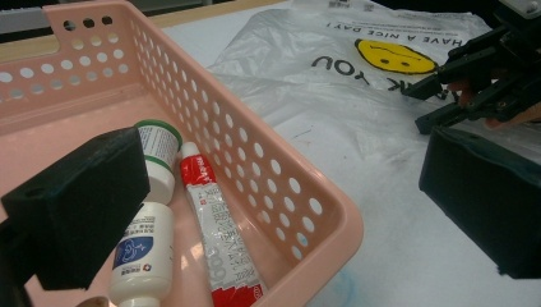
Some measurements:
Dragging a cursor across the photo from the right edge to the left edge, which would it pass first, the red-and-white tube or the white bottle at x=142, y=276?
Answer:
the red-and-white tube
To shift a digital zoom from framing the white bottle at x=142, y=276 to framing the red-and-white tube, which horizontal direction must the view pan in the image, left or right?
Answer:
right
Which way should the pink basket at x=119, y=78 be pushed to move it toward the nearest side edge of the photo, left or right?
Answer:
left
